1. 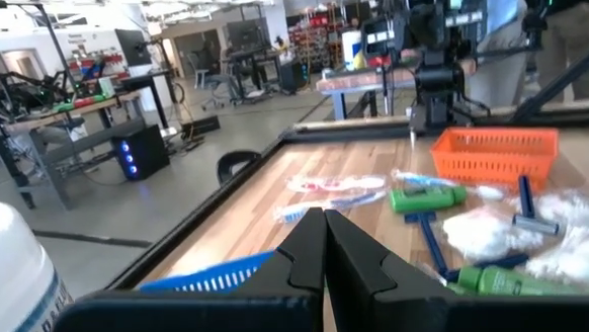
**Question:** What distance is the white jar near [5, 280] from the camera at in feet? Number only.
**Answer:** 0.3

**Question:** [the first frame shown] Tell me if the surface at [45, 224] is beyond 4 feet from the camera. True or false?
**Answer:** true

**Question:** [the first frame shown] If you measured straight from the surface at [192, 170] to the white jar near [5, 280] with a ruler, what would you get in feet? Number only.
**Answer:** 11.7

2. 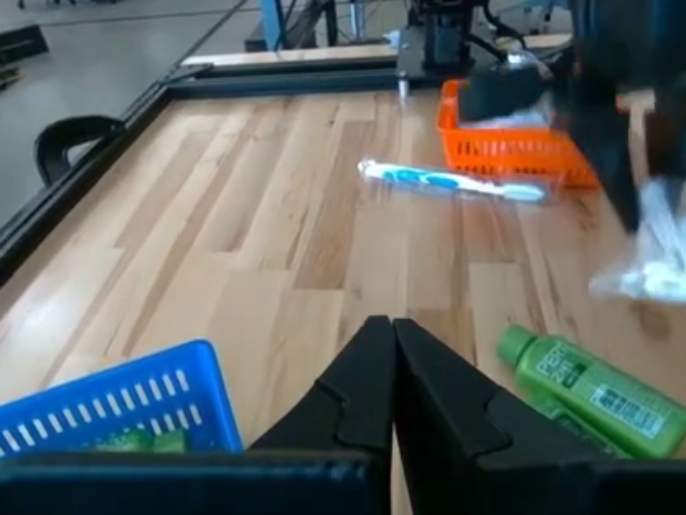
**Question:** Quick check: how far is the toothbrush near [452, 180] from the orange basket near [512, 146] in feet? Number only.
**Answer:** 0.2

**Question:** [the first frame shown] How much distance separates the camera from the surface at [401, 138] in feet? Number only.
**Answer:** 2.5

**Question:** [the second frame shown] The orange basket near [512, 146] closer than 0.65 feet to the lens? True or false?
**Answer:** false

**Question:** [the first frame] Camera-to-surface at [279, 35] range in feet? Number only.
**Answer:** 17.4

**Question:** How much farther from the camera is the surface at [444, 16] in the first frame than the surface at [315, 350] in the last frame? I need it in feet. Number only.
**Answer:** 0.5

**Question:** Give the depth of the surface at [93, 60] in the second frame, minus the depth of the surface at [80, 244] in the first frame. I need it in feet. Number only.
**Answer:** 5.3

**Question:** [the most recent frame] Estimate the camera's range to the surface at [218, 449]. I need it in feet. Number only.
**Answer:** 0.9

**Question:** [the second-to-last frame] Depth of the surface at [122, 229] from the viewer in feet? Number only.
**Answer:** 8.3

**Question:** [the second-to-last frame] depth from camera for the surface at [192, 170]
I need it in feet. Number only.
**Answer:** 11.5

